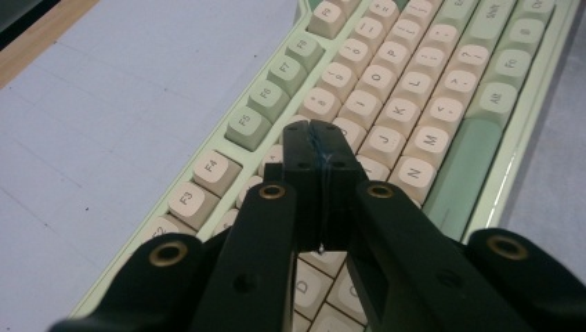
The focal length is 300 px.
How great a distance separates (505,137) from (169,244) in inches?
5.96

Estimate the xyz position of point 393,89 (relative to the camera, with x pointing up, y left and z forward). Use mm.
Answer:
(41, -53, 160)

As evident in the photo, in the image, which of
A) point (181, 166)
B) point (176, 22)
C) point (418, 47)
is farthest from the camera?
point (176, 22)

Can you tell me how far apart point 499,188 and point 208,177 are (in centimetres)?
13.2

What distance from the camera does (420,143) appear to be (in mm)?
139

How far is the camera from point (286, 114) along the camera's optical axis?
15.9 cm

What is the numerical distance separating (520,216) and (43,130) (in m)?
0.32

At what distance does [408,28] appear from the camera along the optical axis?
0.555ft

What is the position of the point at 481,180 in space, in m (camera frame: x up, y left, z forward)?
(-0.006, -0.083, 0.131)

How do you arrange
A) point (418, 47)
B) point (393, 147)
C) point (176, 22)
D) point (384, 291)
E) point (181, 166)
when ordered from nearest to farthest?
point (384, 291) < point (393, 147) < point (418, 47) < point (181, 166) < point (176, 22)

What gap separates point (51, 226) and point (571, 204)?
0.29 meters

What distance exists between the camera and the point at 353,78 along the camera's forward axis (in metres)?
0.16

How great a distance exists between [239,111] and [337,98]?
0.167 ft

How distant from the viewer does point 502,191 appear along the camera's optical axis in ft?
0.43

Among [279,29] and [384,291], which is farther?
[279,29]

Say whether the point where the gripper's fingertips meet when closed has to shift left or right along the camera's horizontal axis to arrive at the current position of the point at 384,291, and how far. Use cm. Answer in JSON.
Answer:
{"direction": "right", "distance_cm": 1.7}

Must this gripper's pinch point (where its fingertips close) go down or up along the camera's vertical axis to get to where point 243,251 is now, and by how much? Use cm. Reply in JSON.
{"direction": "down", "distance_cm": 2.1}

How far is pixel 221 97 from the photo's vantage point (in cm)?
21.4

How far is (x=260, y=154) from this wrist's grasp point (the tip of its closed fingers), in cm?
4.9

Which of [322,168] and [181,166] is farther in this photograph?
[181,166]

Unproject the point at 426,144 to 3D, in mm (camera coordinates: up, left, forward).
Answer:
(10, -61, 138)

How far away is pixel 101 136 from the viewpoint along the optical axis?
218mm

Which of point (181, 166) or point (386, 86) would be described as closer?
point (386, 86)

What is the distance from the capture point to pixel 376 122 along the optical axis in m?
0.15

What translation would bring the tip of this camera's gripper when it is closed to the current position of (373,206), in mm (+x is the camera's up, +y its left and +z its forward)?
(-14, -15, -35)

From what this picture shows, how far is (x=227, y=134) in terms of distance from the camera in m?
0.16
